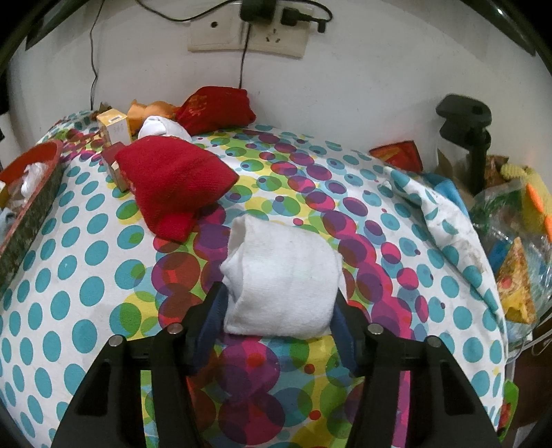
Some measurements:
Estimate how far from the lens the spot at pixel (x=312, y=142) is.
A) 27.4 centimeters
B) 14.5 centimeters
A
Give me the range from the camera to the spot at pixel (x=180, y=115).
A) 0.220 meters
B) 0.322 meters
A
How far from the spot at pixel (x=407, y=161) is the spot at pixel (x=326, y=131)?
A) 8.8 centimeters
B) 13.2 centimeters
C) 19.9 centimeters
B
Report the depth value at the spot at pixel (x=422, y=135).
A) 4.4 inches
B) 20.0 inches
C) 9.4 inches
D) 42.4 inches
C
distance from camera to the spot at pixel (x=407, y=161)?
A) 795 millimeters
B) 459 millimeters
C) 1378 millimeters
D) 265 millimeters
D
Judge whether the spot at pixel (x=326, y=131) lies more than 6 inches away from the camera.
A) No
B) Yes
B
